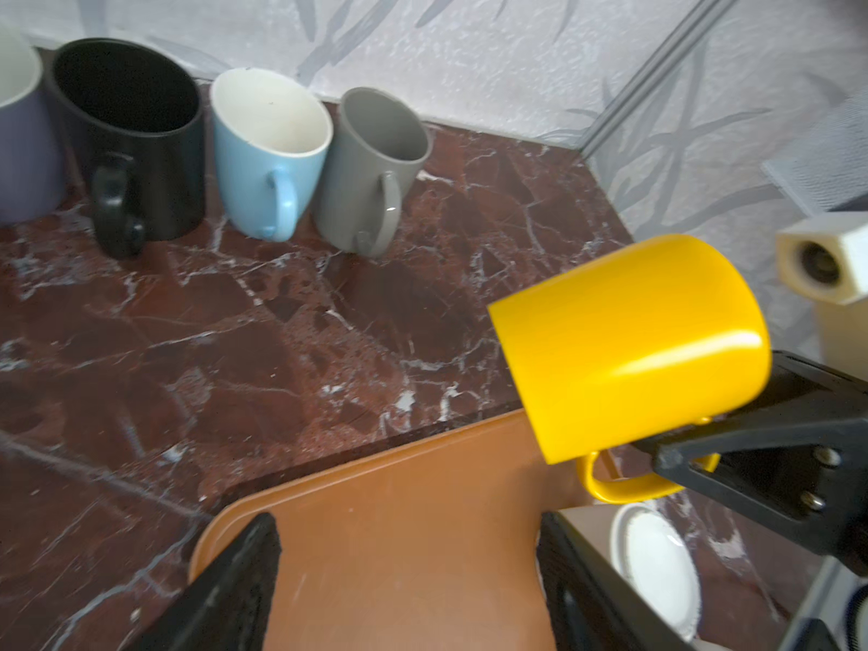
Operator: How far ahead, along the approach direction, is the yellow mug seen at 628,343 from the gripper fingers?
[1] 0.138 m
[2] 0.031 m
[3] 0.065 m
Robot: [3] 0.065 m
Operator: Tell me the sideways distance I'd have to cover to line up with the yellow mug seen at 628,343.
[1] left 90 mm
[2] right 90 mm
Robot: [2] right 90 mm
